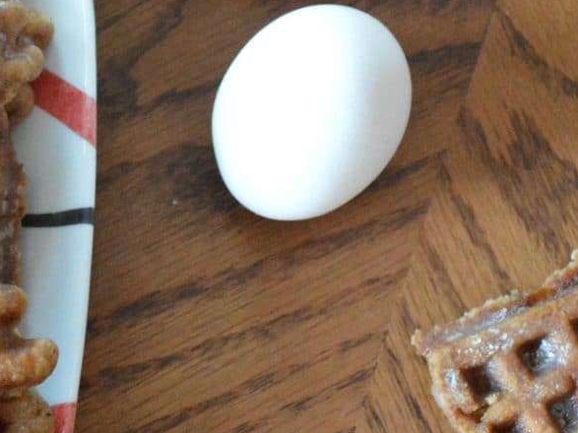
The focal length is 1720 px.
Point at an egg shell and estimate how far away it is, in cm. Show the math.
Location: (310, 111)
Edge pixels: (245, 207), (372, 17)
Apparent size = √((372 − 245)² + (207 − 17)²) = 229 px
Real size ≈ 5.6 cm
Depth = focal length × real size / apparent size = 1720 × 5.6 / 229 = 42.1 cm
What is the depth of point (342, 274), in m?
0.456
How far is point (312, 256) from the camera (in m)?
0.457
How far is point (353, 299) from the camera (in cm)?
45.4
